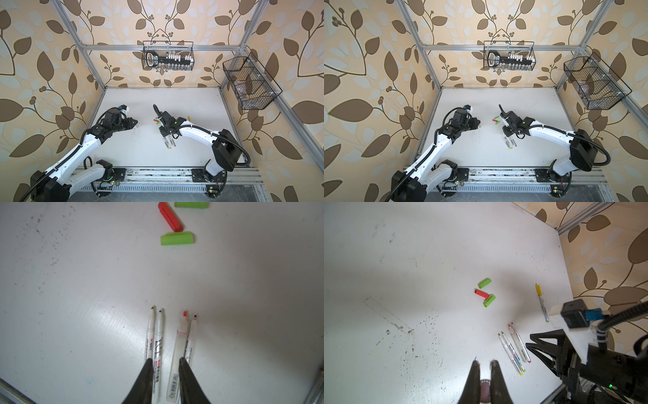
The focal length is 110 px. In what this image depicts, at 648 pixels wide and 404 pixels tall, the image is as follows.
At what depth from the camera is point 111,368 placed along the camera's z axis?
0.167 m

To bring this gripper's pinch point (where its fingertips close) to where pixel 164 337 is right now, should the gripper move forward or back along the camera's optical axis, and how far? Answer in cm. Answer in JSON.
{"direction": "forward", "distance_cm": 6.8}

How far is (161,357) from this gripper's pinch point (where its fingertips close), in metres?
0.073

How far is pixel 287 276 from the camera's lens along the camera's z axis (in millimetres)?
155

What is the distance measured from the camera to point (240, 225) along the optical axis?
15.5 cm

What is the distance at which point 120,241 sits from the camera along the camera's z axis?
0.160 m

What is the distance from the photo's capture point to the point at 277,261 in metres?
0.155

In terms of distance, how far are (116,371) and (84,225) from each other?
0.202 meters

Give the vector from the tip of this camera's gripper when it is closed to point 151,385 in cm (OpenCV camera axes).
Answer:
(-1.0, 0.9, -1.0)

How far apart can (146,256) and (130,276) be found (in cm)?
3.5

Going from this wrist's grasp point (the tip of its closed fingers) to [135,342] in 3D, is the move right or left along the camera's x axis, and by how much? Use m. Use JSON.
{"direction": "left", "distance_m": 0.042}

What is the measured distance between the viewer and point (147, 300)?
16.2 centimetres

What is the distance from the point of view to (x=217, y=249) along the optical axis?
157 millimetres

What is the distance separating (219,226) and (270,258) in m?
0.081

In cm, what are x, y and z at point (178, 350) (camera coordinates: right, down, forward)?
(2.1, 6.7, 16.3)

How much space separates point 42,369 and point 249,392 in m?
0.306

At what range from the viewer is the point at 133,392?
63 millimetres

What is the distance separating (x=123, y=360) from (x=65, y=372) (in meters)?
0.090

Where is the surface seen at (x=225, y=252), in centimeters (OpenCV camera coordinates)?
(8.5, -6.3, 15.7)

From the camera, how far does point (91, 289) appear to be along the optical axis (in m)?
0.164

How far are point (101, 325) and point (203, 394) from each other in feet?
0.502

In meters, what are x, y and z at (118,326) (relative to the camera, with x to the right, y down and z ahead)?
(-0.065, 0.034, 0.164)
